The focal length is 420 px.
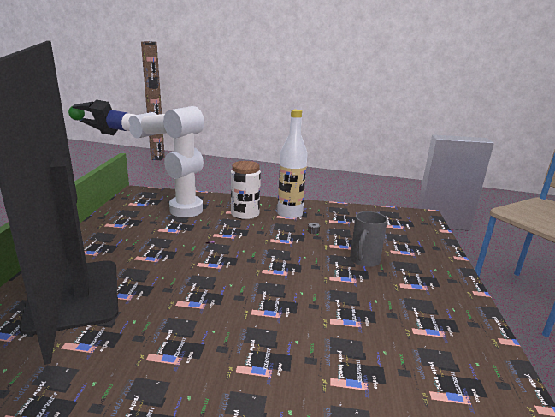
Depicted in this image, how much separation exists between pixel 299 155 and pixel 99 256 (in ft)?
1.890

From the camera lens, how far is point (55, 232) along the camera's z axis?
68.2cm

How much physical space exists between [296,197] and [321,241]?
168 millimetres

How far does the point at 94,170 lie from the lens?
1207 millimetres

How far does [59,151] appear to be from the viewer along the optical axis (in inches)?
32.96

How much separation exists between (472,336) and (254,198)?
63.5 cm

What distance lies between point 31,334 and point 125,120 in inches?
32.83

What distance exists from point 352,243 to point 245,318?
345 mm

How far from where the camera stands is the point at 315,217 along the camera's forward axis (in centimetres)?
123.4

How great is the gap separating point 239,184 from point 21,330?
2.057 ft

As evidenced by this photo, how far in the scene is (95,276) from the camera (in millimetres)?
879

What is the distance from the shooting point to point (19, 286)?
33.32 inches

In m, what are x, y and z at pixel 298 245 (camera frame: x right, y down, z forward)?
(0.053, 0.094, 1.073)

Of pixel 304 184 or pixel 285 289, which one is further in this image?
pixel 304 184

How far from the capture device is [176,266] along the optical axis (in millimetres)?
949

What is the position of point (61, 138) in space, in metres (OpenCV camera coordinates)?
(-0.469, -0.153, 0.897)

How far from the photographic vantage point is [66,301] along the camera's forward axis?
31.19 inches

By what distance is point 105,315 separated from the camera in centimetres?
76.2

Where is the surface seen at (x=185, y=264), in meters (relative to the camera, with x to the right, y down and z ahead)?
(-0.212, 0.129, 0.962)
